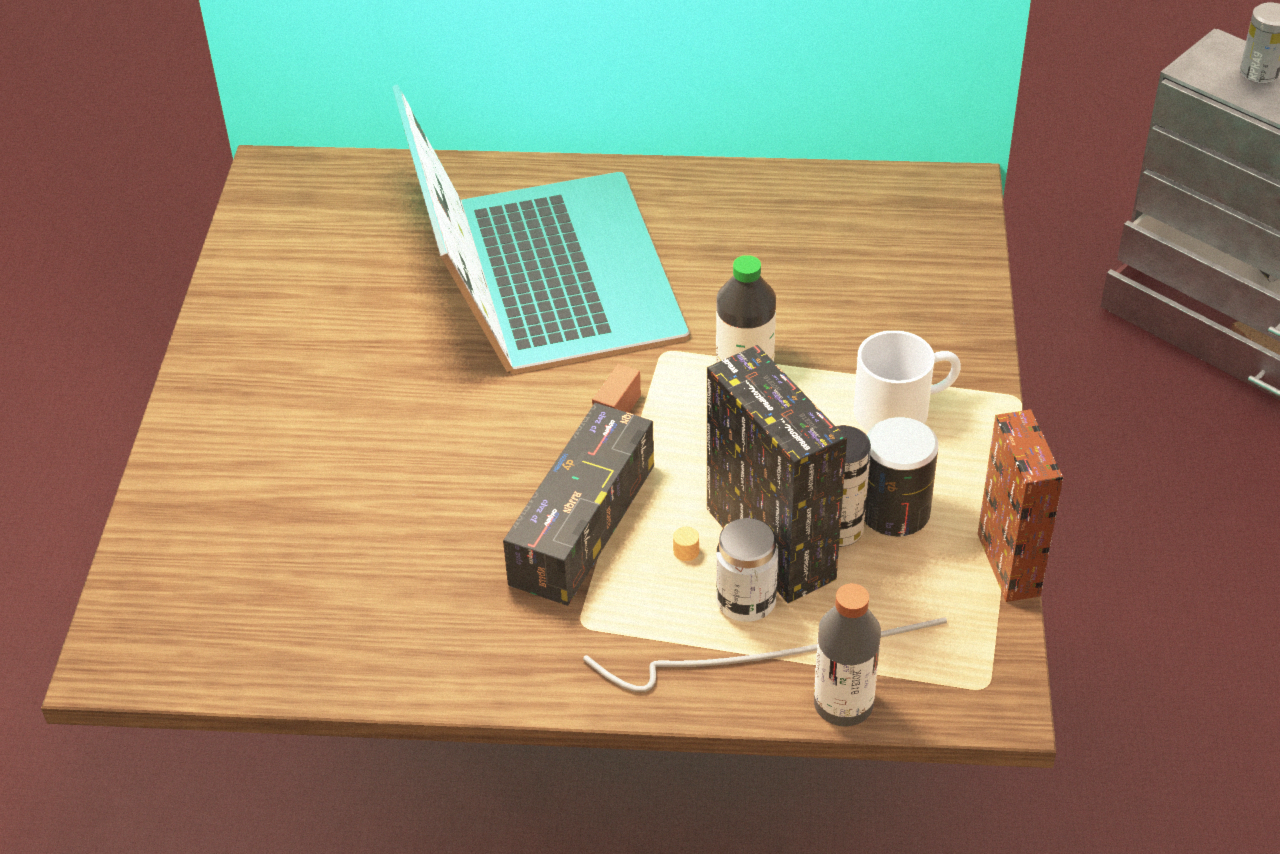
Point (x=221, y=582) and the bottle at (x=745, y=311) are 0.62 m apart.
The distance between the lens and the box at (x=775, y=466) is 1.87 m.
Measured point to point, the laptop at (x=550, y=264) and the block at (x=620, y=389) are 0.26 m apart.
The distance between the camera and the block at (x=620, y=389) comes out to 2.15 m.
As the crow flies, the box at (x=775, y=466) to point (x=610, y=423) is 0.25 m.
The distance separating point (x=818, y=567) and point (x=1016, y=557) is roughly 0.20 m.
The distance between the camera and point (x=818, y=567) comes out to 1.97 m.
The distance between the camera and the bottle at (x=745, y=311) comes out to 2.12 m.
